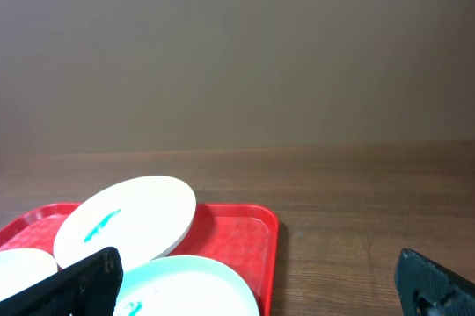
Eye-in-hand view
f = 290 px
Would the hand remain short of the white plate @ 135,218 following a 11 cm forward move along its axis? Yes
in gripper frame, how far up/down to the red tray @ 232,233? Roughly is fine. The up/down move of the end effector in its own frame that lines it up with the red tray @ 232,233 is 18 cm down.
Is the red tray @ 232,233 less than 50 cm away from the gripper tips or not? Yes
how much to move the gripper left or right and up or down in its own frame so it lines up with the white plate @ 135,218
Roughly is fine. The gripper should go 18 cm to the left and 18 cm down.
